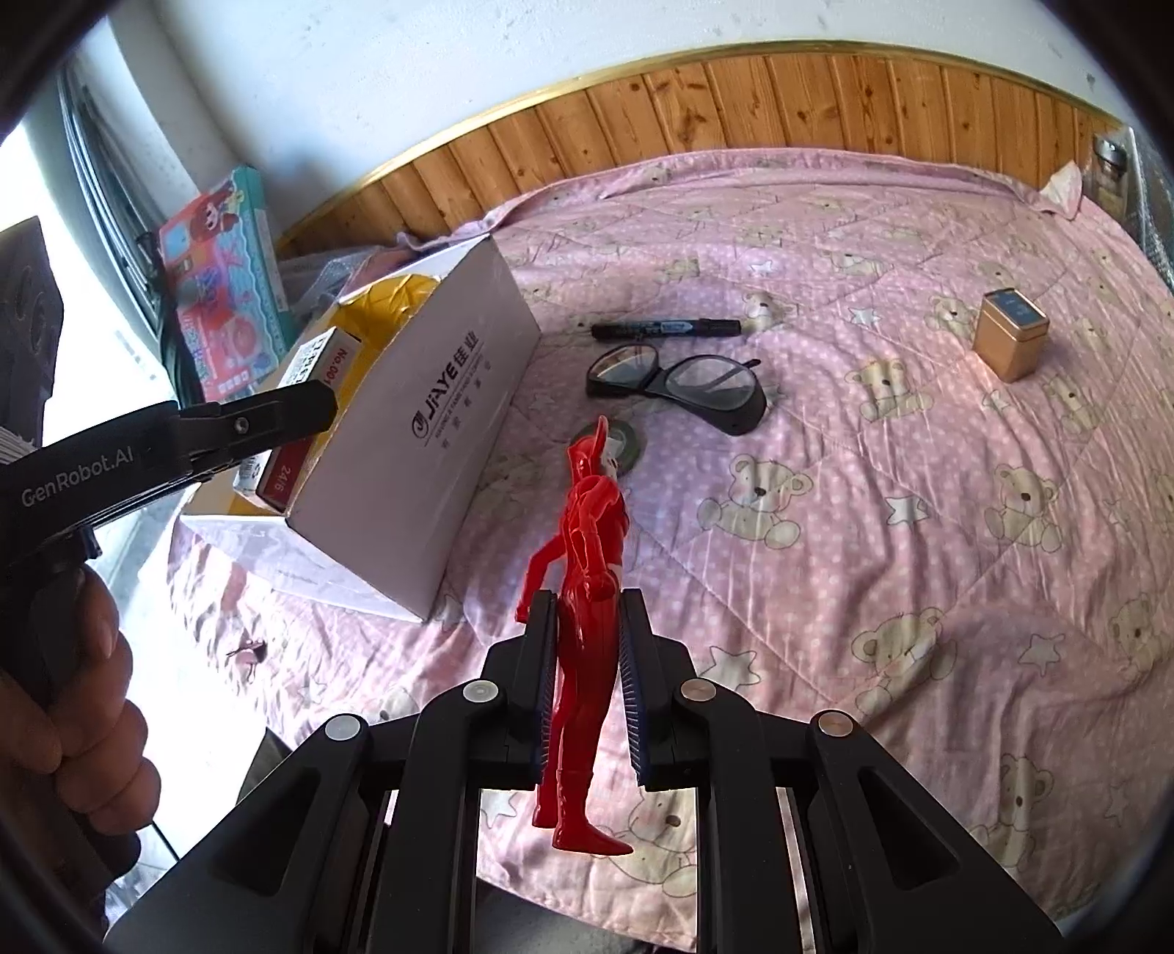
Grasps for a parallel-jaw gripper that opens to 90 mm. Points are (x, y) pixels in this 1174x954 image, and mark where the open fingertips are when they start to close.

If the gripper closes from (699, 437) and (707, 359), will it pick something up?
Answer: Yes

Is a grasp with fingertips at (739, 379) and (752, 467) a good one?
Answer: No

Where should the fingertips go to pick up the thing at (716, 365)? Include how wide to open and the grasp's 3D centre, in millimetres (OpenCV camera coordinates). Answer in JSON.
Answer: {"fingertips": [[674, 426], [750, 355]], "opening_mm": 86, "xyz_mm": [92, -68, 297]}

